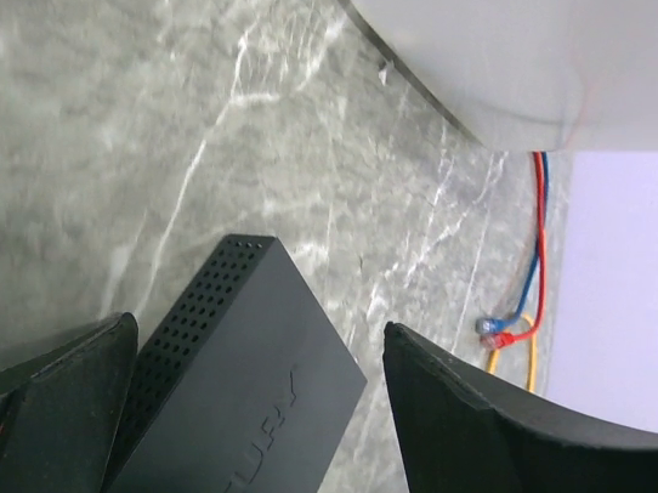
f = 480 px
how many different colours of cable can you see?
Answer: three colours
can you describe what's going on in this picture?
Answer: a dark boxy object with rows of small holes along one side sits between two black gripper fingers on a grey, marble-like surface. a big smooth whitish object pokes in at the top right, with some colourful cables near it. a plain pale purple area fills the right edge.
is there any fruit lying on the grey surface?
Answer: no, there's no fruit on it.
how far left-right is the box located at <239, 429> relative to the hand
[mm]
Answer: 6 millimeters to the left, more or less.
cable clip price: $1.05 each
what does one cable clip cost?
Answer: one cable clip costs $1.05.
